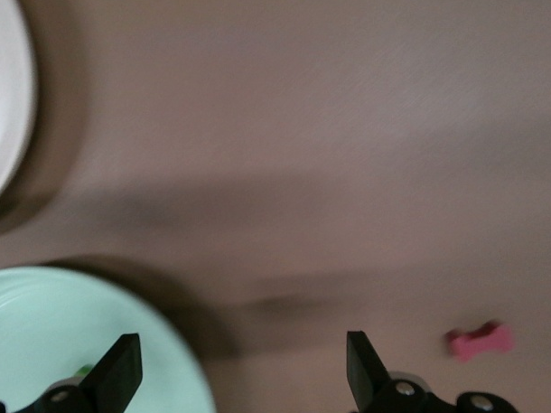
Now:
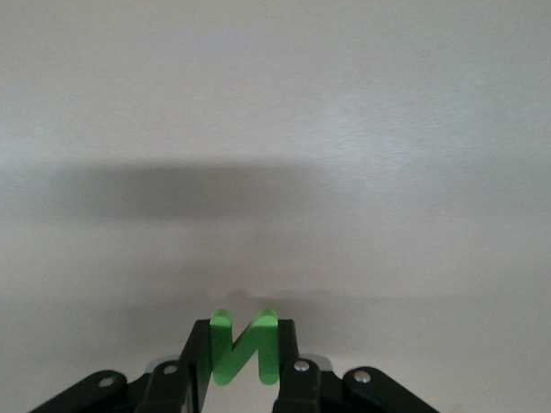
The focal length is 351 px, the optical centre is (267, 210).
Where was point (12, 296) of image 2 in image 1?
[463, 112]
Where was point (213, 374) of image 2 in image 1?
on the gripper
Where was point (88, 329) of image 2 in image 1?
[541, 133]
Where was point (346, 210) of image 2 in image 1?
out of view
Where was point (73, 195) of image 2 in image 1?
out of view
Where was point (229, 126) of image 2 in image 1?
out of view
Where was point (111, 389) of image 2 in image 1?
on the gripper
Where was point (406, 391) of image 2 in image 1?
on the gripper
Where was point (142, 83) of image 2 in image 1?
out of view
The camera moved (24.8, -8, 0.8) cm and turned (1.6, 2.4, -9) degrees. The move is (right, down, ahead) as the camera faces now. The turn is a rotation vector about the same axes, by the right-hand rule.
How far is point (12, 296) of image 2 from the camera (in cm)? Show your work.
Match in image 1: (463, 112)
Lens distortion: small
With the camera's turn undone = (463, 112) rotated by (-1.6, -2.4, 9) degrees = (455, 154)
Parallax in x = 455 - 12 = 443 px
Pixels from centre = 455 - 267 = 188 px
Depth = (focal length * move right - pixels from centre * move ahead) / parallax = (351 * 24.8 - 188 * 0.8) / 443 = (8704.8 - 150.4) / 443 = 8554.4 / 443 = 19.3 cm
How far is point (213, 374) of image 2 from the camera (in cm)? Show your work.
Match in image 1: it moves with the camera, so can't triangulate
Estimated depth ≈ 15.0 cm
